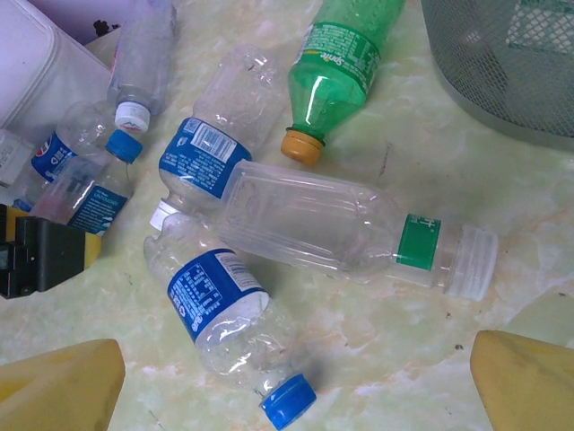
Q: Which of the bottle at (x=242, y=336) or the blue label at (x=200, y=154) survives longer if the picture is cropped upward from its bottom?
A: the blue label
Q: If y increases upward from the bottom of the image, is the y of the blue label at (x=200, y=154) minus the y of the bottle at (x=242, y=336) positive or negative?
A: positive
